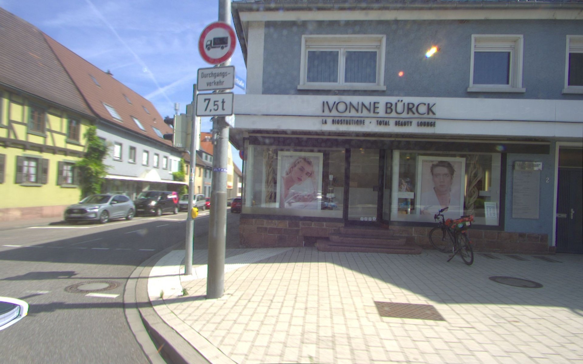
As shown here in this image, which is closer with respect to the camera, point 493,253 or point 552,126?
point 552,126

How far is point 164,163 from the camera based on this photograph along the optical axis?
3102 centimetres

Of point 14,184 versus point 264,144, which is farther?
point 14,184

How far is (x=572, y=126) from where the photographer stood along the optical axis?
6.59 m

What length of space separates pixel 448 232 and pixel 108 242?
998cm

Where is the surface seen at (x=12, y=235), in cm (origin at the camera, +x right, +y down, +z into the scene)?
(-1010, 167, 1078)

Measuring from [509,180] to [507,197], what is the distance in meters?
0.43

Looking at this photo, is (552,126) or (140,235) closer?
(552,126)

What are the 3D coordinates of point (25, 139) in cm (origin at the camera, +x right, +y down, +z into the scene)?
(-1387, -237, 1548)

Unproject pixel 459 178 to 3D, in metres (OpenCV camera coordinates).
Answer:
(4.74, -0.24, 8.41)

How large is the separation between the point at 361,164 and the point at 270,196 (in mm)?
4477

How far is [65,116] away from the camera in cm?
1791

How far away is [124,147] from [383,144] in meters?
20.6

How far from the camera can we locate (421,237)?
7.94 meters

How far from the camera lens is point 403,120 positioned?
6.91m

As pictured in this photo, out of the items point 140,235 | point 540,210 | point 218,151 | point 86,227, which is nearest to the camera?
point 540,210

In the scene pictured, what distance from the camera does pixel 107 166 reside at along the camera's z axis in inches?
832

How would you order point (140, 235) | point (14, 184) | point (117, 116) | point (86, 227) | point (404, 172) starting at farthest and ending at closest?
point (117, 116), point (14, 184), point (86, 227), point (404, 172), point (140, 235)

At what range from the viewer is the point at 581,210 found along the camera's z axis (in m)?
7.66

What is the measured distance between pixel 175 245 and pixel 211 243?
115 centimetres

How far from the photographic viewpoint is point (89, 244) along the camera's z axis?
29.5 feet

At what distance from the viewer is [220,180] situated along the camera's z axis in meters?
50.5

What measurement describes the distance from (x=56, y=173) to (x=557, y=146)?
23152 millimetres
